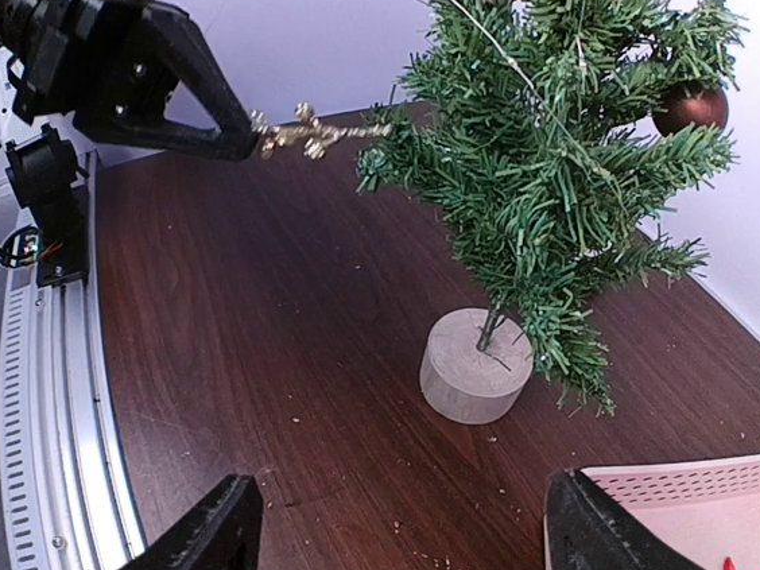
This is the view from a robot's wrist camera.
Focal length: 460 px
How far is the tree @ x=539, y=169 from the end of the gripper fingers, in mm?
130
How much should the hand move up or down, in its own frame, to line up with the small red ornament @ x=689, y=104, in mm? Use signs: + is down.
-82
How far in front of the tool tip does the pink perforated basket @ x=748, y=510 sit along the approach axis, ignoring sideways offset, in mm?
119
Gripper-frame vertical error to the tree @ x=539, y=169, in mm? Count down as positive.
-50
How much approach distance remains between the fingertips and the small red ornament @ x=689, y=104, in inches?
5.2
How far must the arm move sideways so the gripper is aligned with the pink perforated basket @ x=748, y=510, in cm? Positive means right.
+33.9
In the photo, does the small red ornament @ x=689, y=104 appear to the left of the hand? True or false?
false
